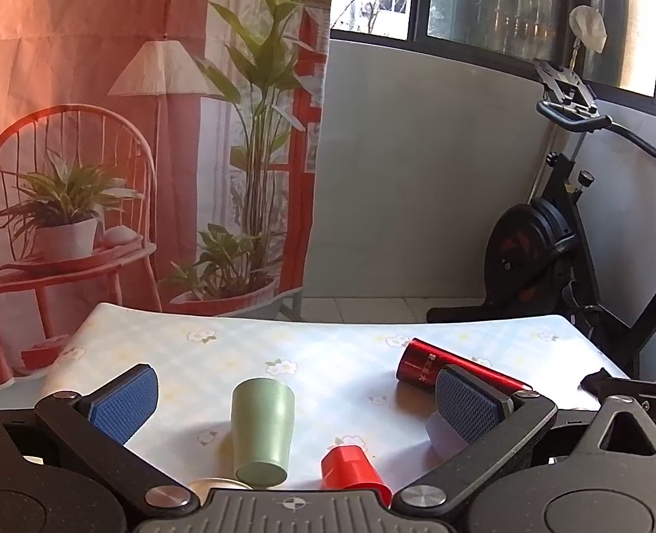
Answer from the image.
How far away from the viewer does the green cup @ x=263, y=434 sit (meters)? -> The green cup @ x=263, y=434 appears at a camera distance of 0.39 m.
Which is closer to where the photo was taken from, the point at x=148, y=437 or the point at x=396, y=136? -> The nearer to the camera, of the point at x=148, y=437 and the point at x=396, y=136, is the point at x=148, y=437.
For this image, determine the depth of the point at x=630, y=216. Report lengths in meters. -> The distance from the camera to the point at x=630, y=216 is 1.19 m.
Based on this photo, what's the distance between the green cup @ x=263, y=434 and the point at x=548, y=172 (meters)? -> A straight line from the green cup @ x=263, y=434 to the point at x=548, y=172 would be 1.53 m long.
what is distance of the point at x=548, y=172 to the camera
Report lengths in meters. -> In camera coordinates, the point at x=548, y=172 has a depth of 1.50 m.
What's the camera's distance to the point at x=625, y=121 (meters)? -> The photo places the point at x=625, y=121 at a depth of 1.18 m.
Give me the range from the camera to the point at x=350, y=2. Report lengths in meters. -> As far as I can tell, the point at x=350, y=2 is 1.34 m from the camera.
